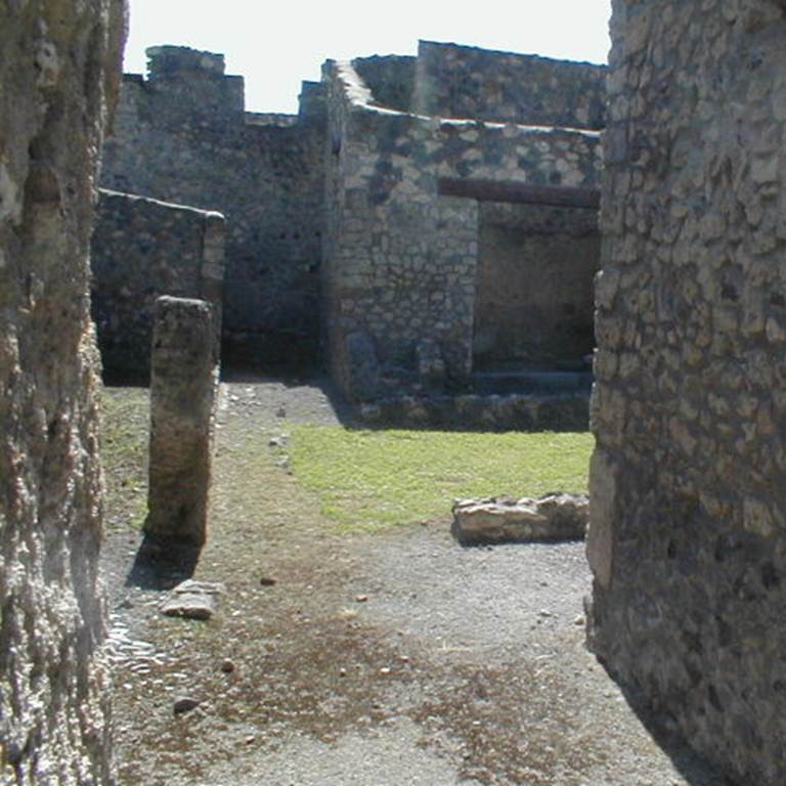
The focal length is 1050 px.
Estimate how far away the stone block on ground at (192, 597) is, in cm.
524.2
